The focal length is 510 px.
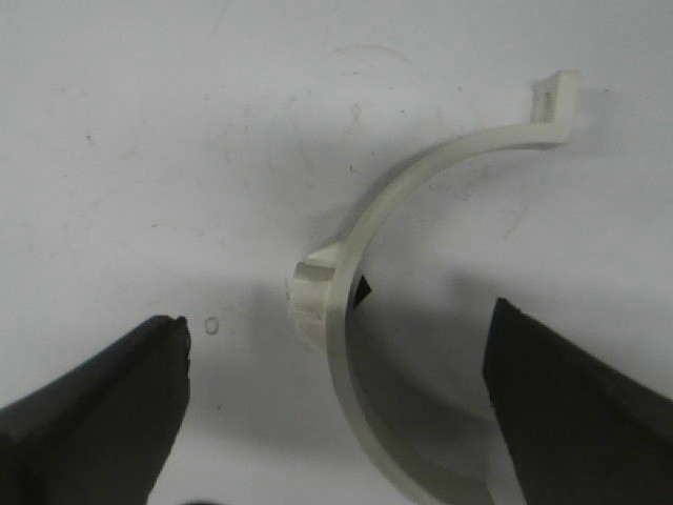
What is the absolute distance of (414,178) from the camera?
164 millimetres

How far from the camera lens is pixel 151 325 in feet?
0.339

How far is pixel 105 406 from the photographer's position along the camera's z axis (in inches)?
3.05

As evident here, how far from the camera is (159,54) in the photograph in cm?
16.5

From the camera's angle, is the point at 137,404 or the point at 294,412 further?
the point at 294,412

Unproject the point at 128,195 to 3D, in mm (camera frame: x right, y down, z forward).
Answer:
(-67, -11, 167)

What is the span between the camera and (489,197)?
164 millimetres

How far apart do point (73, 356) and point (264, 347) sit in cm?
6.2

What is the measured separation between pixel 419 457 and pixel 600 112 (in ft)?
0.404

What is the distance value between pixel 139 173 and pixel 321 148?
5.9 centimetres

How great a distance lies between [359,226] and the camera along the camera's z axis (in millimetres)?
165

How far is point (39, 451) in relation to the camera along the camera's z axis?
0.205 feet

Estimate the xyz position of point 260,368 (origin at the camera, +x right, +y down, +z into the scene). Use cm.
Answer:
(-2.5, 4.5, 16.7)

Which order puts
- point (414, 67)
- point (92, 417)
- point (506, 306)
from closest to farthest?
1. point (92, 417)
2. point (506, 306)
3. point (414, 67)

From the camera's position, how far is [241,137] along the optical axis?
0.541 ft

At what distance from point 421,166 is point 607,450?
0.338 feet

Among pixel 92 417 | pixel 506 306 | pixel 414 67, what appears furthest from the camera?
pixel 414 67

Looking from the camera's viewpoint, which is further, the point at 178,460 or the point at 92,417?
the point at 178,460

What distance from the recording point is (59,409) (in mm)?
71

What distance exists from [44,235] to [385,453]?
12.7cm

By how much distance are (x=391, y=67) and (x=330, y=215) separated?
0.050 m

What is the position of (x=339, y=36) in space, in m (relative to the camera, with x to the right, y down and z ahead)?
(0.001, -0.061, 0.163)
